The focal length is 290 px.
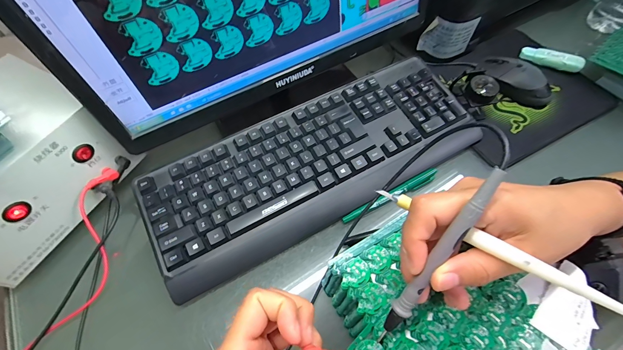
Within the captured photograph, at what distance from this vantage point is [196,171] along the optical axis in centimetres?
35.1

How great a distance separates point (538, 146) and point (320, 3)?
1.176 feet

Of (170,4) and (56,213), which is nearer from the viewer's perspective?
(170,4)

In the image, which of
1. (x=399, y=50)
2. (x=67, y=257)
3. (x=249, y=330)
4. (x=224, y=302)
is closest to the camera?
(x=249, y=330)

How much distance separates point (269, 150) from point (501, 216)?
10.33 inches

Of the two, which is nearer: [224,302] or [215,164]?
[224,302]

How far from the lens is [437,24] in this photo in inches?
17.19

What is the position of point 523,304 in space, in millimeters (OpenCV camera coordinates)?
(154, 94, 211)

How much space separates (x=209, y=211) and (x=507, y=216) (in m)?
0.284

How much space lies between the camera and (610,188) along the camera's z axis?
0.217 m

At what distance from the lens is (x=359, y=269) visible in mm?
236

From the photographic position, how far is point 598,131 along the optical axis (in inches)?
16.07

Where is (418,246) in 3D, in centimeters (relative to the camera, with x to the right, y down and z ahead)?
(6.5, 4.3, 17.6)

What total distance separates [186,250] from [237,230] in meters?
0.057

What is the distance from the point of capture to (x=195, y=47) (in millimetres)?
299

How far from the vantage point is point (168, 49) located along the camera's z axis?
288 millimetres

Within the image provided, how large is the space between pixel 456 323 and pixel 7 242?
42.3 cm

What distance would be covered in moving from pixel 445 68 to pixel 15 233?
0.606 meters

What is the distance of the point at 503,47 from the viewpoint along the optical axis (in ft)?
1.645

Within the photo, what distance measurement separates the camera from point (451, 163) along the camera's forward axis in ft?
1.292

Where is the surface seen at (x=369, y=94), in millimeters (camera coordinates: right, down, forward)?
(81, -113, 407)

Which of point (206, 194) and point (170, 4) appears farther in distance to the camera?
point (206, 194)

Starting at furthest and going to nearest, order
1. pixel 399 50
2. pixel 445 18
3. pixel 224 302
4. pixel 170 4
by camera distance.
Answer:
1. pixel 399 50
2. pixel 445 18
3. pixel 224 302
4. pixel 170 4
